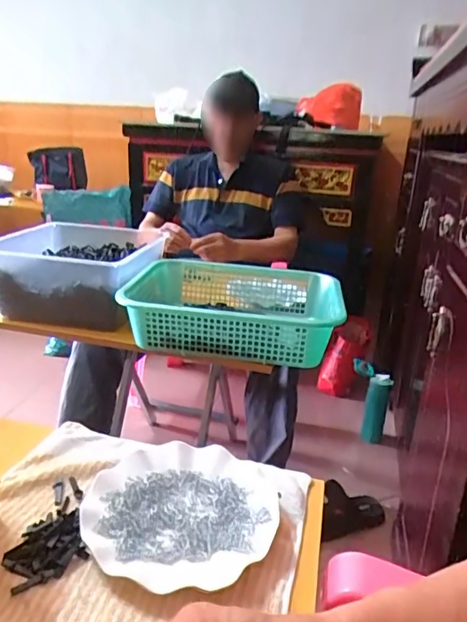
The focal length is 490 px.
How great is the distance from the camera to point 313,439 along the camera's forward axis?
1484mm

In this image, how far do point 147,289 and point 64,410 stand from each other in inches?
18.45

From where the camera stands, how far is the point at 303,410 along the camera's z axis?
5.810 ft

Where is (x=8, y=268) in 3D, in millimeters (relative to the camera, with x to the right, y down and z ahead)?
(-417, -78, 902)

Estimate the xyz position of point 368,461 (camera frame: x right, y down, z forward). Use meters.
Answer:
(0.392, 0.435, 1.411)

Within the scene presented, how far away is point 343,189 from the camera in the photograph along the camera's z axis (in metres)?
1.783

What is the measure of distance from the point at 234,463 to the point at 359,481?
3.009 ft

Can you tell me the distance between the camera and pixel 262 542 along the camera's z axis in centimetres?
43.8

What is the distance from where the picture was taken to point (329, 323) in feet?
2.486

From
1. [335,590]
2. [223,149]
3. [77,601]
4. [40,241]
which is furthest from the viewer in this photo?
[223,149]

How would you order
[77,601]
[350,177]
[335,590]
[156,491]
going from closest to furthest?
[77,601]
[335,590]
[156,491]
[350,177]

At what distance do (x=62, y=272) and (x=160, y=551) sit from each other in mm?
590

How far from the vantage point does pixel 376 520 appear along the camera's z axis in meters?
1.188

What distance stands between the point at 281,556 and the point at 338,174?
153.3 cm

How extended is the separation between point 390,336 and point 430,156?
72.6cm

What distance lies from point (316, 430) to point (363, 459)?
16.6 cm

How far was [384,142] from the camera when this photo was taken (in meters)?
1.900

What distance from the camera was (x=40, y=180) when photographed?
256.6 centimetres

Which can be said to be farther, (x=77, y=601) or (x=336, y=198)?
(x=336, y=198)

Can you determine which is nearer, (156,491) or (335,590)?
(335,590)

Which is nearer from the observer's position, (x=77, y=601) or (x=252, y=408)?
(x=77, y=601)

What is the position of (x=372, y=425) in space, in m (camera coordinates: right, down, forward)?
(0.432, 0.357, 1.511)

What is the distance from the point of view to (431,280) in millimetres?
1211
